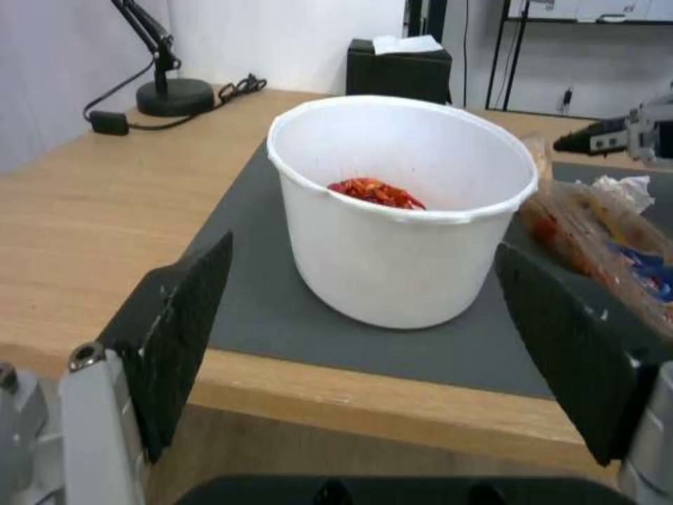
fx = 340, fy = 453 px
**Compared with point (284, 465), is point (594, 322) farther from the camera? Answer yes or no.**
no

**From the camera, how far is point (212, 113)? (in cm) No need to be exact.**
65cm

**Does point (11, 116) lie beyond 200cm of the camera? Answer yes or no.**
no

**Work out how far point (632, 300) is from the camera's viewpoint. (in cm) No need to be exact.**
28cm

**Camera-wise, point (142, 172) or point (38, 201), which is closer?**
point (38, 201)

**What is the distance between point (38, 201) and point (284, 465), measured point to point? (in cm) No need to be exact.**
82cm

